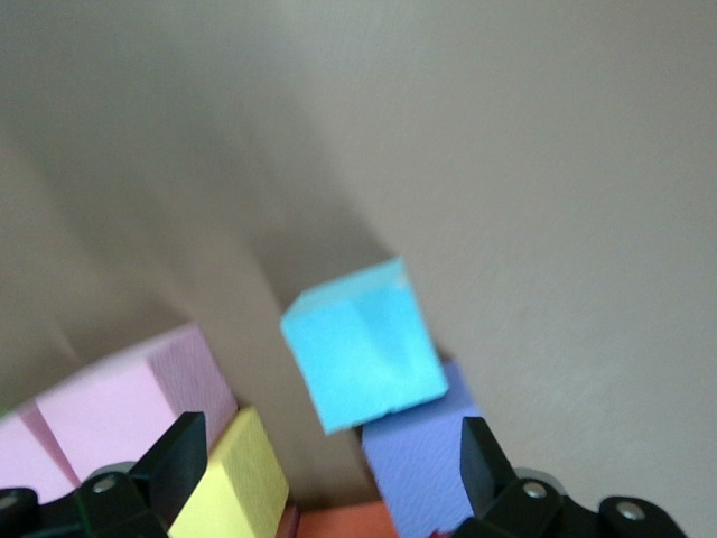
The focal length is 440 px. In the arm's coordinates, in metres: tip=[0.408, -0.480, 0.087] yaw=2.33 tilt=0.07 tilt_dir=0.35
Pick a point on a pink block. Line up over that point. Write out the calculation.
Pink block: at (108, 414)
Going straight down, the gripper lands at: (340, 402)
Error right in the image ≈ -0.114 m
Error up in the image ≈ -0.009 m
Image right, in the arm's axes = (cos(yaw), sin(yaw)) = (cos(2.33), sin(2.33)) = (-0.688, 0.725)
Image up, in the arm's axes = (-sin(yaw), cos(yaw)) = (-0.725, -0.688)
Move = error right × image right + error up × image up = -0.114 × (-0.688, 0.725) + (-0.009) × (-0.725, -0.688) = (0.085, -0.076) m
Goal = tip + move = (0.408, -0.480) + (0.085, -0.076) = (0.493, -0.556) m
Distance to move = √(0.085² + (-0.076)²) = 0.114 m
Lined up already (within 0.02 m)? 0.114 ≥ 0.02, so no
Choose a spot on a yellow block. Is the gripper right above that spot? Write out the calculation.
Yellow block: at (238, 501)
Going straight down, the gripper lands at: (340, 402)
Error right in the image ≈ -0.054 m
Error up in the image ≈ -0.057 m
Image right, in the arm's axes = (cos(yaw), sin(yaw)) = (cos(2.33), sin(2.33)) = (-0.688, 0.725)
Image up, in the arm's axes = (-sin(yaw), cos(yaw)) = (-0.725, -0.688)
Move = error right × image right + error up × image up = -0.054 × (-0.688, 0.725) + (-0.057) × (-0.725, -0.688) = (0.078, 0.000) m
Goal = tip + move = (0.408, -0.480) + (0.078, 0.000) = (0.486, -0.480) m
Distance to move = √(0.078² + 0.000²) = 0.078 m
Lined up (within 0.02 m)? 0.078 ≥ 0.02, so no
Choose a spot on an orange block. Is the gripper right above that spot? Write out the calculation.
Orange block: at (364, 520)
Going straight down, the gripper lands at: (340, 402)
Error right in the image ≈ 0.007 m
Error up in the image ≈ -0.102 m
Image right, in the arm's axes = (cos(yaw), sin(yaw)) = (cos(2.33), sin(2.33)) = (-0.688, 0.725)
Image up, in the arm's axes = (-sin(yaw), cos(yaw)) = (-0.725, -0.688)
Move = error right × image right + error up × image up = 0.007 × (-0.688, 0.725) + (-0.102) × (-0.725, -0.688) = (0.069, 0.075) m
Goal = tip + move = (0.408, -0.480) + (0.069, 0.075) = (0.477, -0.405) m
Distance to move = √(0.069² + 0.075²) = 0.102 m
Lined up (within 0.02 m)? 0.102 ≥ 0.02, so no
